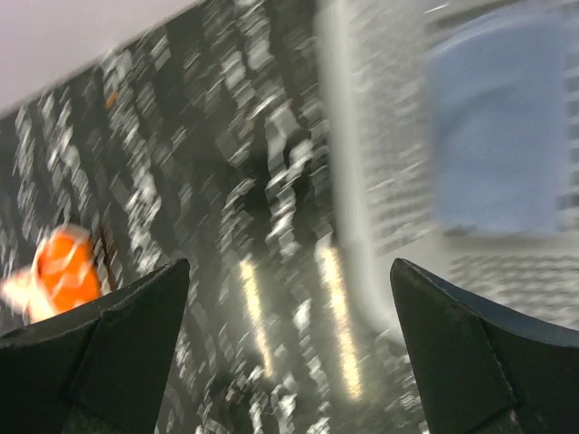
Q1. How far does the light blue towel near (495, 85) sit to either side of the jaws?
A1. Just about 14.6 cm to the right.

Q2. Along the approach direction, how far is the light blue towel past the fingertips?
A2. Approx. 15.3 cm.

